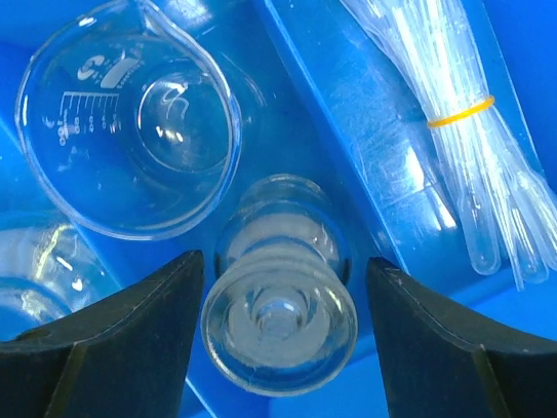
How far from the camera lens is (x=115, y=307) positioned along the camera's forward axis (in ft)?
0.31

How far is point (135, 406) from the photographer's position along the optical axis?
88 mm

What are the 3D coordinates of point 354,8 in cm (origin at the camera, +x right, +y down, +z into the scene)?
(2.8, -7.3, 14.7)

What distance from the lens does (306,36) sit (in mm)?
163

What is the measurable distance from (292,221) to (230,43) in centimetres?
8.5

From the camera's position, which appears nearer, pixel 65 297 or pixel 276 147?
pixel 65 297

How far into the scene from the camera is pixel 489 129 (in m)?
0.15

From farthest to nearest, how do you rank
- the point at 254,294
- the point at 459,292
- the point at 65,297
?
1. the point at 459,292
2. the point at 65,297
3. the point at 254,294

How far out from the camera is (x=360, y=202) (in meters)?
0.18

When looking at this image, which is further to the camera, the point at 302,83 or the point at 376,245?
the point at 376,245

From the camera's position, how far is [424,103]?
149 millimetres

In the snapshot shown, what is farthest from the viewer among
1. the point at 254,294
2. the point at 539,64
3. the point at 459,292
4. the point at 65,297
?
the point at 459,292

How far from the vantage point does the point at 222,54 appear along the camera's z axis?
0.540 feet

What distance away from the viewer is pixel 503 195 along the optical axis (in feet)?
0.50

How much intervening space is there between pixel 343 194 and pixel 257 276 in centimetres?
9.4

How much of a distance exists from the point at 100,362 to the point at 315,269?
0.160 ft

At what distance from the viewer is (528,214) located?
0.502 ft

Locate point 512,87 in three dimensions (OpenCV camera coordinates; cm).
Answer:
(9.7, -5.0, 16.4)

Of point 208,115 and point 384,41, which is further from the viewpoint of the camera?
point 208,115

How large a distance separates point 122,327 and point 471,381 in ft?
0.22

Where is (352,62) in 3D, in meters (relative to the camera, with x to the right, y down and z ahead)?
(0.030, -0.060, 0.165)

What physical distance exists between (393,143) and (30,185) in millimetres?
160

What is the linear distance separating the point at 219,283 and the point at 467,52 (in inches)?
4.58
